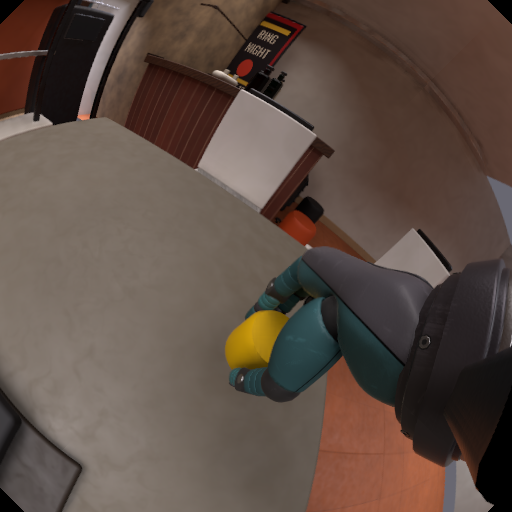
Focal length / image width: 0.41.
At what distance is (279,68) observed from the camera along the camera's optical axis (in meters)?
2.298

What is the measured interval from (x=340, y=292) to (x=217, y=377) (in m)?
0.263

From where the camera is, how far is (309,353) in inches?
2.95

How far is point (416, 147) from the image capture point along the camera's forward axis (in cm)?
235.5

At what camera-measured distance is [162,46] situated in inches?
50.30

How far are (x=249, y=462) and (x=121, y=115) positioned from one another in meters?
3.139

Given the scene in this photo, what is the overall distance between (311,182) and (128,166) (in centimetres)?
320.0

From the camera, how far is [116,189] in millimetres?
386

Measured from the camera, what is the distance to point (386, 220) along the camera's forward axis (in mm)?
3180

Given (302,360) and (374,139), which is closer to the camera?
(302,360)

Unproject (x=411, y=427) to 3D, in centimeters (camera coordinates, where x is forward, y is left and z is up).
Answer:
(3.0, -4.1, -4.5)

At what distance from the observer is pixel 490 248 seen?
2552 mm

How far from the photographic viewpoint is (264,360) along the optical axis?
0.126 meters

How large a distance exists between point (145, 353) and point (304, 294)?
0.726 feet

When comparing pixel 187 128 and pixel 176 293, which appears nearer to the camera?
pixel 176 293

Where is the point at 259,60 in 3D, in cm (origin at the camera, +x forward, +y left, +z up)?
(198.8, -4.9, 272.3)

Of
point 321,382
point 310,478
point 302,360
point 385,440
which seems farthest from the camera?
point 385,440

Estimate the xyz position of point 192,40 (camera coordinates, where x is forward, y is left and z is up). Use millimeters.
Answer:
(1239, 656, 2227)

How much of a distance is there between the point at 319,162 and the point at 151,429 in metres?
3.519

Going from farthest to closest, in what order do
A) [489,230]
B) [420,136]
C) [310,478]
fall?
[489,230], [420,136], [310,478]

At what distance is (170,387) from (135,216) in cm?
32.6

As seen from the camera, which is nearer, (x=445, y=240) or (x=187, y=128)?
(x=187, y=128)

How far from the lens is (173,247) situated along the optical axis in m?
0.381
